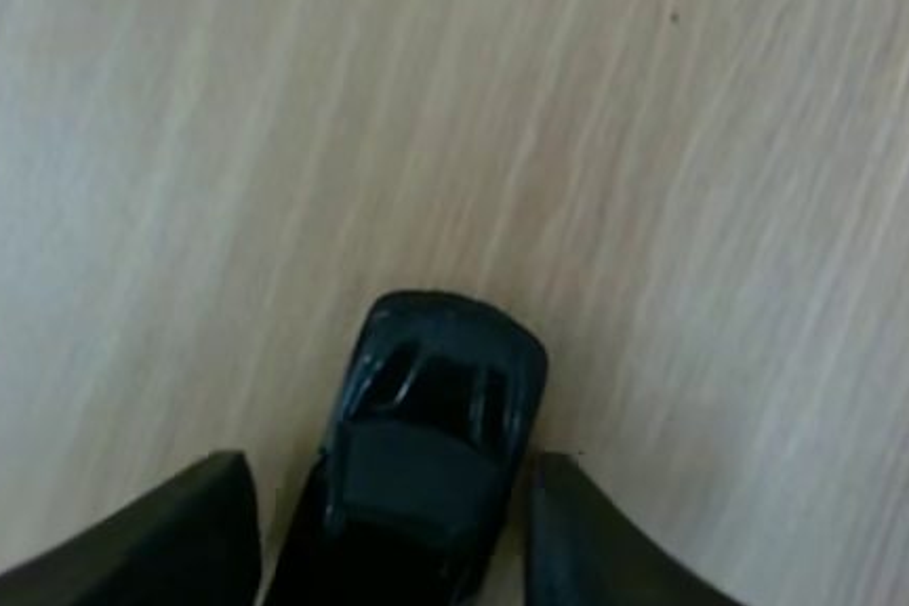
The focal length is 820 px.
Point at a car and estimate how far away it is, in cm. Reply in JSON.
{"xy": [419, 430], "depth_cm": 11.0}
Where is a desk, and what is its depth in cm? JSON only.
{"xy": [773, 64], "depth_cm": 12.7}
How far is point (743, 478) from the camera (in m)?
0.13
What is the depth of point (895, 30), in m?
0.13
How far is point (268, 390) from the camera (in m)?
0.13
